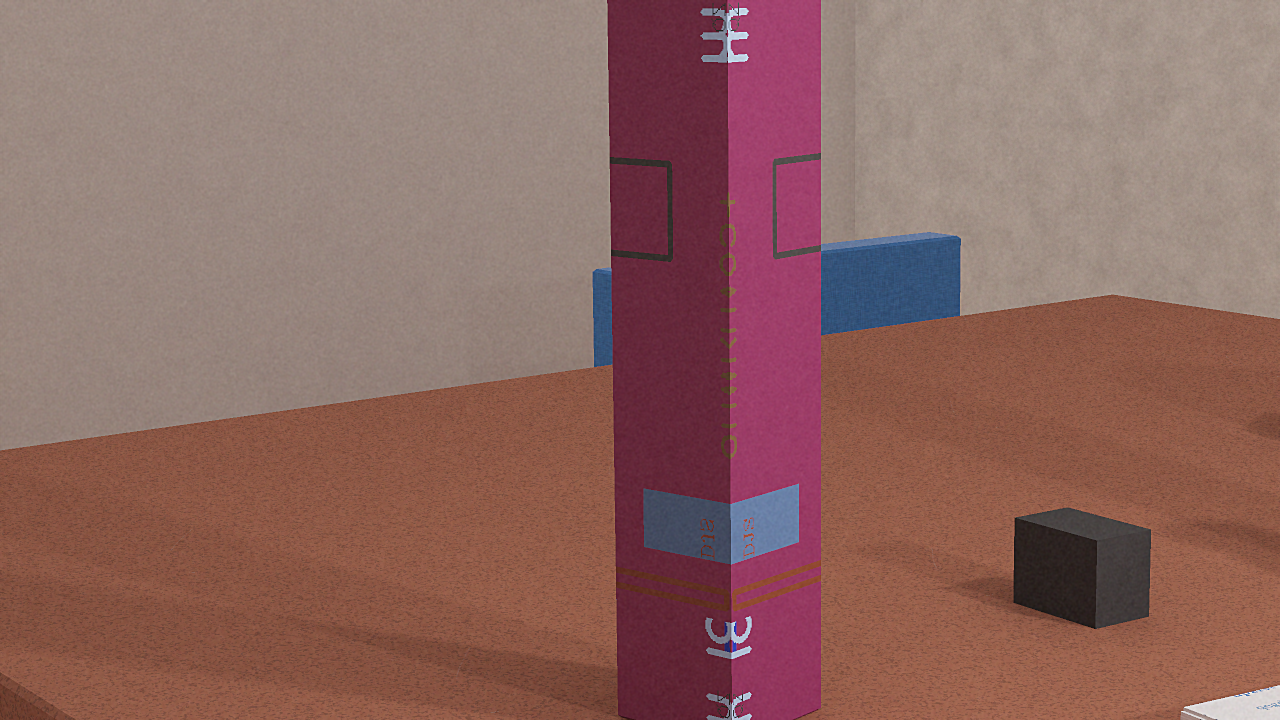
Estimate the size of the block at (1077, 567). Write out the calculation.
Actual span ≈ 4.4 cm
Endpoints: (1014, 567), (1149, 569)
Span in pixels = √((1149 − 1014)² + (569 − 567)²) = 135 px
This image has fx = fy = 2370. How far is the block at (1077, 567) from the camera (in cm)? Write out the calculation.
Distance = focal length × actual span ÷ span in pixels = 2370 × 4.4 ÷ 135 = 77.2 cm
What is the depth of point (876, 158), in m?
4.723
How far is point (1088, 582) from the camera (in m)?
0.746
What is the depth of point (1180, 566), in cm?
81.8
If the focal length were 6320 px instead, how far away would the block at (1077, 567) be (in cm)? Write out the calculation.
Distance = focal length × actual span ÷ span in pixels = 6320 × 4.4 ÷ 135 = 206.0 cm
